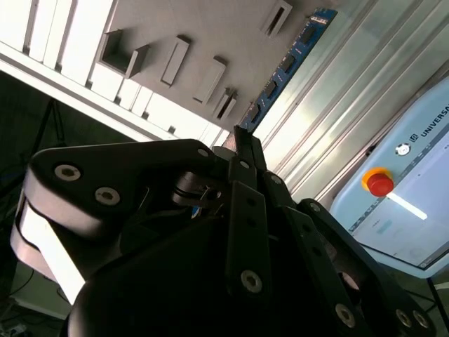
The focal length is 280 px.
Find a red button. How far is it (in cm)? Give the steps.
Pixel: (379, 182)
Opposite edges: (370, 191), (389, 178)
Apparent size = sqrt((389 - 370)**2 + (191 - 178)**2) = 23 px
Physical size ~ 2.7 cm
Distance = focal length * physical size / apparent size = 280 * 2.7 / 23 = 32.9 cm
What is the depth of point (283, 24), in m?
0.300
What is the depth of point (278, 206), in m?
0.106
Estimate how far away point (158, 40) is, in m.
0.314
